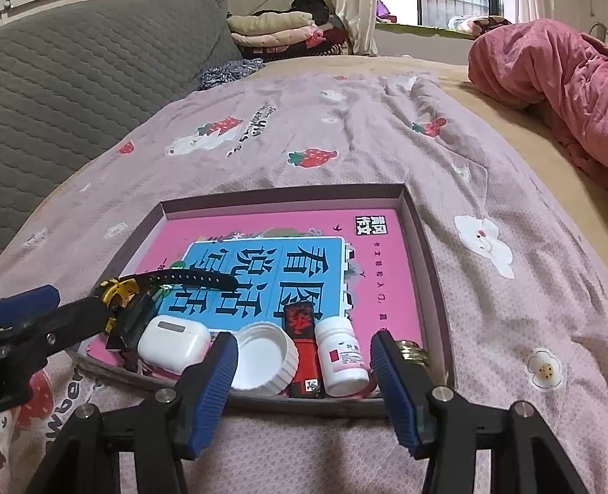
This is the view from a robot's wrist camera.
Prompt: Estimate how far from the lens point column 417, row 479 is. (in inches) Tell me briefly.
Response: 4.5 in from the camera.

Prompt: Quick one: point column 187, row 344 or point column 159, row 256, which is farther out from the camera? Tell me briefly.
Response: Point column 159, row 256 is further.

Prompt: What's the distance from my viewpoint to point column 159, row 406 in inches? Tell me briefly.
Response: Roughly 2.6 in from the viewpoint.

Prompt: does point column 505, row 61 sit closer to the lens than point column 439, row 46 does
Write 1 for yes and 0 for no.
Response: 1

Prompt: Let me know the depth of point column 502, row 126. (in inches) Tell me briefly.
Response: 20.3 in from the camera.

Prompt: What's the length of the vector from point column 417, row 479 to point column 159, row 406 in inches? Tell me briefly.
Response: I get 5.6 in.

Prompt: Calculate the distance from point column 502, row 126 to point column 159, row 256. (in inches) Tell me briefly.
Response: Just about 28.3 in.

